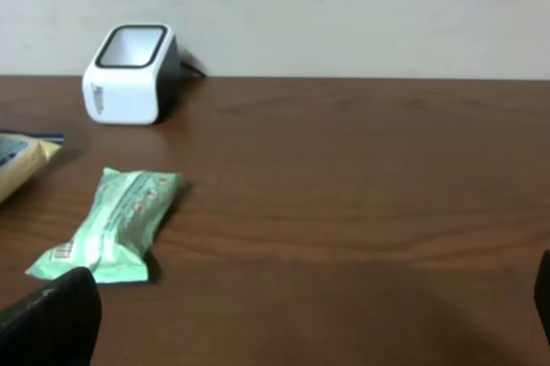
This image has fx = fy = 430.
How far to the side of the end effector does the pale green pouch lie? left: 130 mm
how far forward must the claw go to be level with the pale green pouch 158 mm
